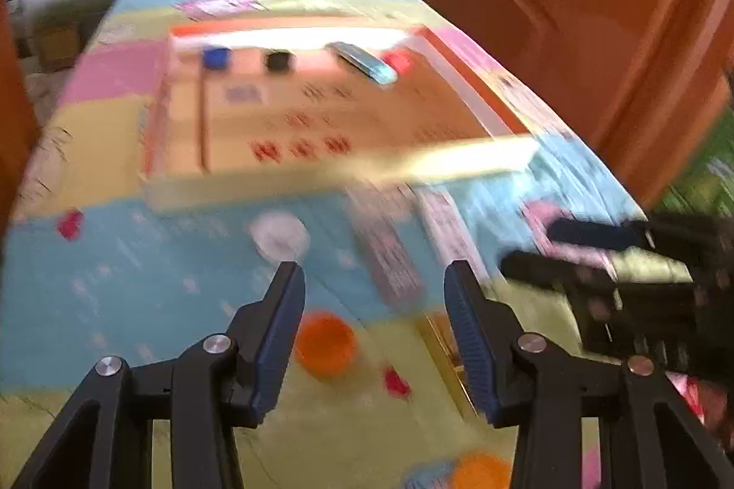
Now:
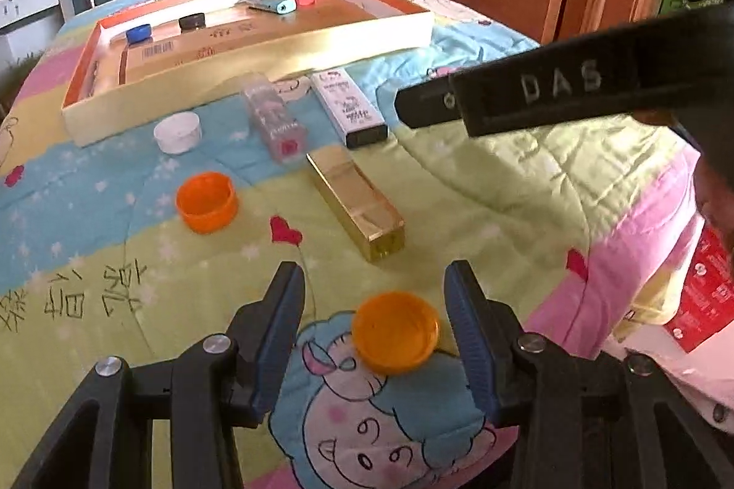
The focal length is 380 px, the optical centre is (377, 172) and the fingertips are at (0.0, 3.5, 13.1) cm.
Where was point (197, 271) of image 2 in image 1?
[315, 415]
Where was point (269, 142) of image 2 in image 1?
[383, 280]
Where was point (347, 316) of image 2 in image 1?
[444, 463]
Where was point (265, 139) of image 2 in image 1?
[376, 273]
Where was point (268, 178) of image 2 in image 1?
[378, 320]
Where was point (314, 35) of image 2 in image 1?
[428, 150]
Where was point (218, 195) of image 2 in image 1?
[337, 342]
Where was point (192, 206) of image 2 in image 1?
[310, 349]
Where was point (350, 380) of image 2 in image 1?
out of view
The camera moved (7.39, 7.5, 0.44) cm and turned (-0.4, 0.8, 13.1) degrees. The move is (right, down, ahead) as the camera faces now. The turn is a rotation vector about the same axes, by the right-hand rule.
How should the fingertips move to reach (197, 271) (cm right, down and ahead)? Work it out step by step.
Same point in image 1: (315, 415)
Lens distortion: too large to triangulate
Estimated depth ≈ 15.0 cm
Right of the camera ≈ -7.9 cm
Down from the camera ≈ 4.3 cm
Offset = (right, down, depth) − fingertips = (-7.9, 4.3, 15.0) − (0.0, 3.5, 13.1) = (-7.9, 0.8, 1.9) cm
Would closing now pinch that exact spot? no
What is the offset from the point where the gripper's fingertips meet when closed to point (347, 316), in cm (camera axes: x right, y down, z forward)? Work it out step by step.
Same point in image 1: (444, 463)
Lens distortion: too large to triangulate
Estimated depth ≈ 14.0 cm
Right of the camera ≈ -1.2 cm
Down from the camera ≈ 5.6 cm
Offset = (right, down, depth) − fingertips = (-1.2, 5.6, 14.0) − (0.0, 3.5, 13.1) = (-1.2, 2.1, 0.9) cm
Would closing now pinch that exact spot? no
